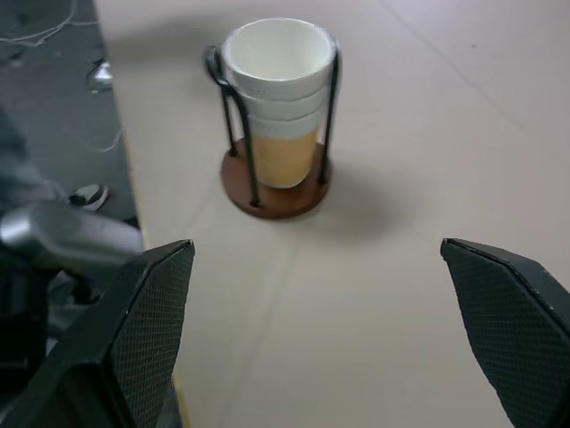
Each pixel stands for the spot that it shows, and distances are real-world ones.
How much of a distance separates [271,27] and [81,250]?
35.8cm

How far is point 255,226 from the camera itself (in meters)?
0.29

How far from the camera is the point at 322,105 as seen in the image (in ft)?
0.78

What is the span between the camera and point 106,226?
0.48 meters

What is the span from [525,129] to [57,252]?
1.735 feet

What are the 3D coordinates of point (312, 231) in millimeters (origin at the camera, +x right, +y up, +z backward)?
(23, -15, -293)

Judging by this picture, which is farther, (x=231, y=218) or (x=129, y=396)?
(x=231, y=218)

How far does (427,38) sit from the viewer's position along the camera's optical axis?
44.9 cm

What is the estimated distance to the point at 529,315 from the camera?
0.07 m

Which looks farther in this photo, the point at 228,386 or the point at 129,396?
the point at 228,386

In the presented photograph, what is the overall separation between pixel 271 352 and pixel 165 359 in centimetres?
17.6

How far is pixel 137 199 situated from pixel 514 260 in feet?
0.97

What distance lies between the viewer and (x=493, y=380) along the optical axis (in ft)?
0.26

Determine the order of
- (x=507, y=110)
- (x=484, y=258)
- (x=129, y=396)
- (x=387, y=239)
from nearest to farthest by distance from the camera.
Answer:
(x=129, y=396), (x=484, y=258), (x=387, y=239), (x=507, y=110)

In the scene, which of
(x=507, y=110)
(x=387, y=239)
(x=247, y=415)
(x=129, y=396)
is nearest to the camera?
(x=129, y=396)

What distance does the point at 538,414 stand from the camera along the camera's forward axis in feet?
0.22

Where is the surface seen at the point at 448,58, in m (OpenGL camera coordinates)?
(0.197, 0.186, -0.427)

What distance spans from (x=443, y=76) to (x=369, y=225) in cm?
22.8

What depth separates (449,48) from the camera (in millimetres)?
438

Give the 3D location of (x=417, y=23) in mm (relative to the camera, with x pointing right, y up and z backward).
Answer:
(175, 252, -470)

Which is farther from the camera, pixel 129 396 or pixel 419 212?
pixel 419 212

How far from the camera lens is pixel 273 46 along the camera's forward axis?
0.24 meters

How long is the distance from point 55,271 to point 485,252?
483 millimetres
